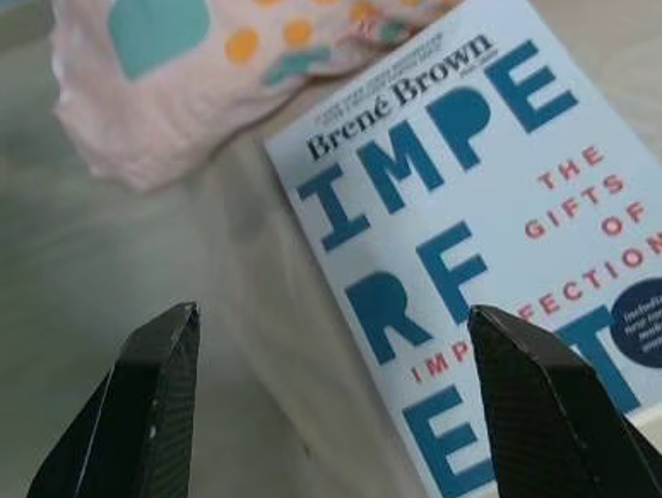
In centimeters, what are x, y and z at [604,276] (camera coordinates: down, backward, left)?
(1.1, -27.8, -10.5)

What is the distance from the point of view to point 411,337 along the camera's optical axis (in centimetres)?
30.4

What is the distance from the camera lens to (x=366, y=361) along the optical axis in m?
0.309

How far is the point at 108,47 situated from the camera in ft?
1.041

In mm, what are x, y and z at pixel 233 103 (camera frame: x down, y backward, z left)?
(-67, -321, 45)

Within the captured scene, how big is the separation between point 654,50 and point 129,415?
0.380 meters

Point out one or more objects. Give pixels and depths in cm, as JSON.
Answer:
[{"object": "book", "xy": [508, 226], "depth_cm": 30.2}]

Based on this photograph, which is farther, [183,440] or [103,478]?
[183,440]

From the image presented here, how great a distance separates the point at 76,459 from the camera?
73 mm

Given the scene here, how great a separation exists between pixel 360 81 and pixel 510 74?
7.3cm

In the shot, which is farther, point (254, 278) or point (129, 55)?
point (254, 278)

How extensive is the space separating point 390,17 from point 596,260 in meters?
0.147

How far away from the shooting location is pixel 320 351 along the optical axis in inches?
12.90

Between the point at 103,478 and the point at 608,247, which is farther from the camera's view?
the point at 608,247

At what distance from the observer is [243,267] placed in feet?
1.268

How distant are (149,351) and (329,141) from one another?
26.9 centimetres

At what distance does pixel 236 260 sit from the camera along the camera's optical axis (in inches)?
15.61

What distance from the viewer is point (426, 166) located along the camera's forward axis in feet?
1.067
